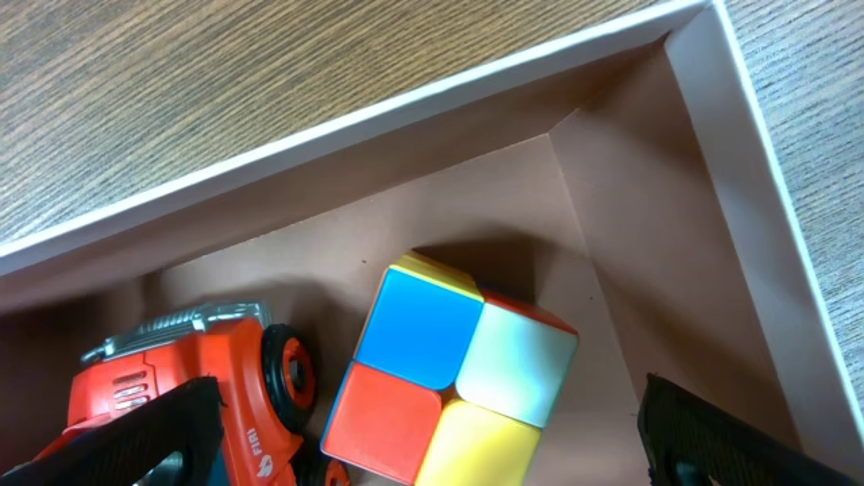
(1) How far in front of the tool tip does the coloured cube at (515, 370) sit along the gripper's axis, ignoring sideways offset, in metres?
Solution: 0.010 metres.
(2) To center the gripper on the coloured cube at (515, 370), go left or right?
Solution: Looks like right.
